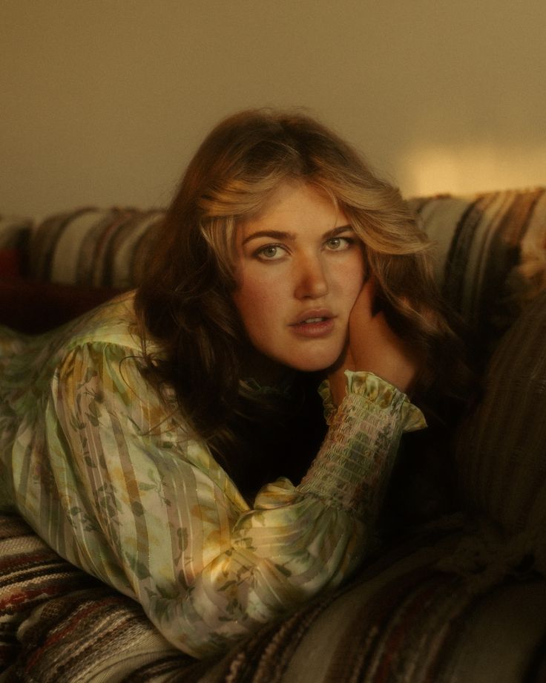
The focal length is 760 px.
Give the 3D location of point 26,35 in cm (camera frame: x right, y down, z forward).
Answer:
(-71, -88, 219)

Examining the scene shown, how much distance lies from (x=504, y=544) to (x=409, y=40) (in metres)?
1.17

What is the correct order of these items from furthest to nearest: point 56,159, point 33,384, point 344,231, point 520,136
point 56,159 → point 520,136 → point 33,384 → point 344,231

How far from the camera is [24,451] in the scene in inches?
44.8

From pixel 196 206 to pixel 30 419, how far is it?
44cm

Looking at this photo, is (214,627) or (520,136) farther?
(520,136)

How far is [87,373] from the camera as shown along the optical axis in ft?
3.23

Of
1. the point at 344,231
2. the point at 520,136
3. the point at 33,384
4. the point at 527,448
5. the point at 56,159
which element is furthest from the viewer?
the point at 56,159

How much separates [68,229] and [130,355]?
36.2 inches

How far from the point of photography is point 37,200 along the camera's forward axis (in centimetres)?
228

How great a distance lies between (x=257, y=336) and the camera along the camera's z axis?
3.37ft

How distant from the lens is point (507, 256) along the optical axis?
1185 millimetres

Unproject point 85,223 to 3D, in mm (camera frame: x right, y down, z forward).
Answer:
(-442, -278, 1801)

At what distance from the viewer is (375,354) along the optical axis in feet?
3.32

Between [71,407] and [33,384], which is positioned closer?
[71,407]

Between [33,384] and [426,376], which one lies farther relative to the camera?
[33,384]

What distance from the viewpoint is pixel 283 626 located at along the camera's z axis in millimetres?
772

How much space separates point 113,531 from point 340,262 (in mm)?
448

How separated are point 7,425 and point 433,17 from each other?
3.81 feet

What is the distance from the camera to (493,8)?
4.95 ft

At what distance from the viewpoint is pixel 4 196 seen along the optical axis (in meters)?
2.33

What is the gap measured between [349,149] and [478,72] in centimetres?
66

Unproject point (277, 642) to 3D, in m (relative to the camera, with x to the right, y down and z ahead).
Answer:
(0.00, 0.30, 0.75)
